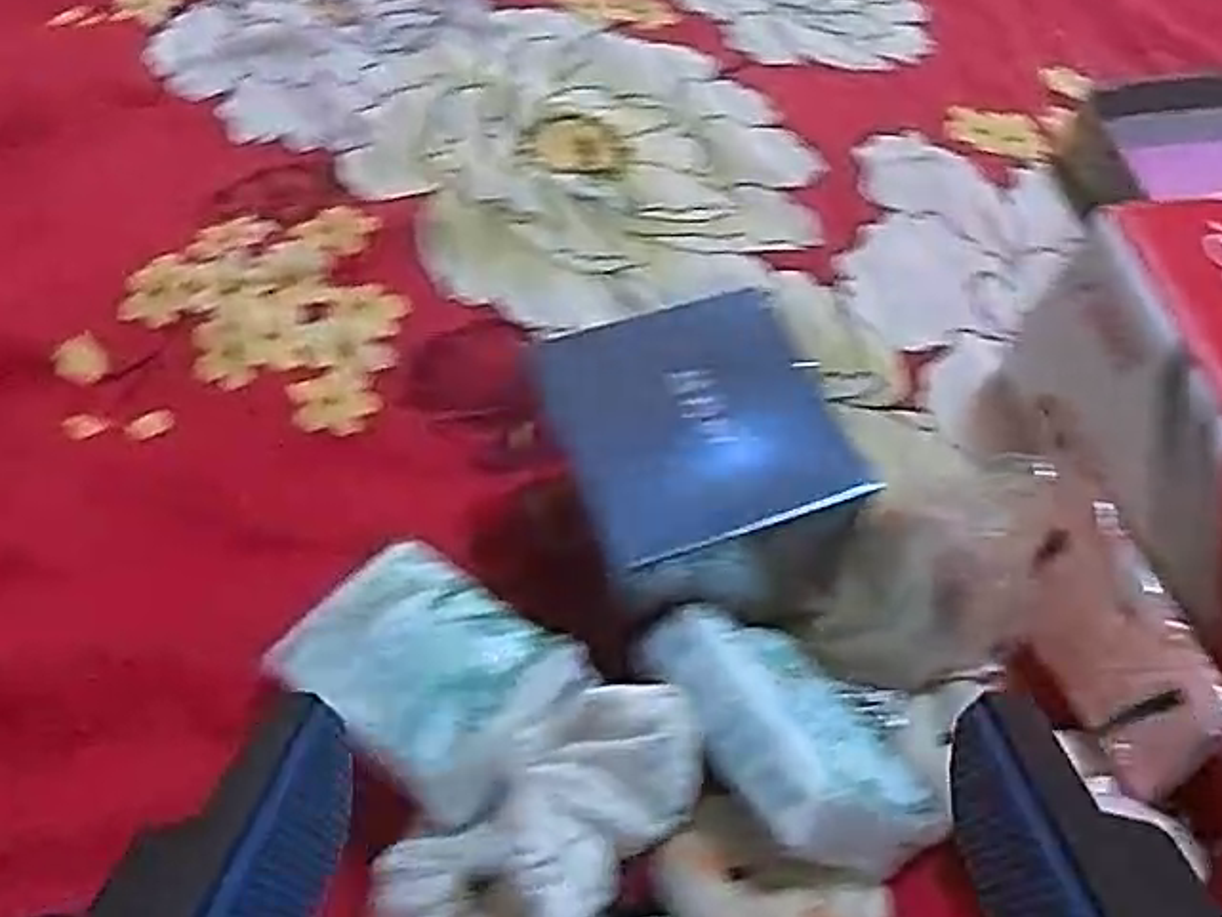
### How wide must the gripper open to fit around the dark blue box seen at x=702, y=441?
Probably around 7.3 centimetres.

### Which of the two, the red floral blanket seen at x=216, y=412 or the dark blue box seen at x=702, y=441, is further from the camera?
The red floral blanket sits farther back.

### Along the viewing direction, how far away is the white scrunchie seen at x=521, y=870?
Roughly 21.0 centimetres.

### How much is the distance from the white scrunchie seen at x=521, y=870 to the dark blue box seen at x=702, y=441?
About 12.8 centimetres.

